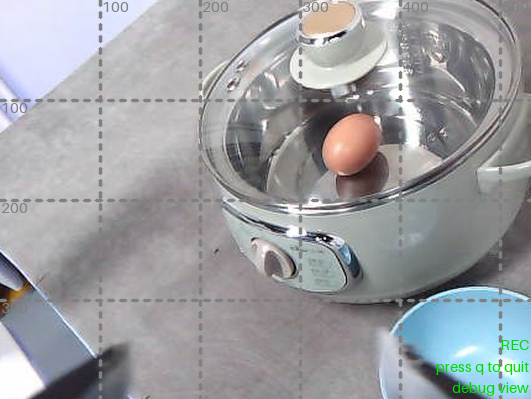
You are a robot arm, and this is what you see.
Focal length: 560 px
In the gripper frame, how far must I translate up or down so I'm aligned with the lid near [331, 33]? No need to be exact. up 7 cm
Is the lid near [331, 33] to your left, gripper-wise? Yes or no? no
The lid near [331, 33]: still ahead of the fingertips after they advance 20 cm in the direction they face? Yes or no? yes
